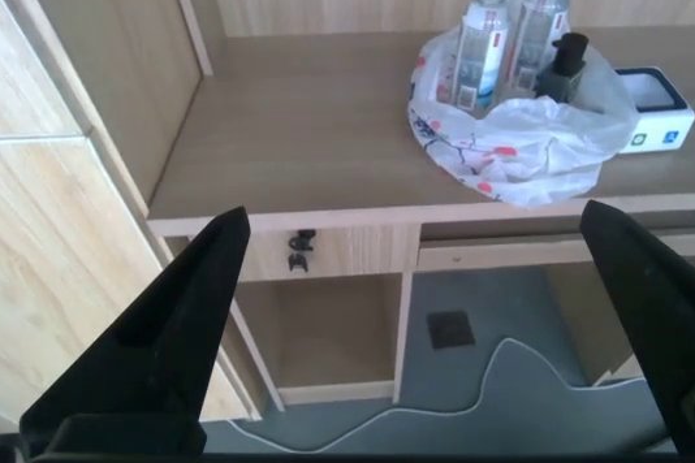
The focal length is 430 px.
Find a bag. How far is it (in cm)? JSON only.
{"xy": [525, 155], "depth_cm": 48.3}
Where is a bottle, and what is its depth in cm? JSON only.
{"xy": [484, 27], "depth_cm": 47.8}
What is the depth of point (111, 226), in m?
0.484
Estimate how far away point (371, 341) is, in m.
0.987
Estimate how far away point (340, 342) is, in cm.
98.3
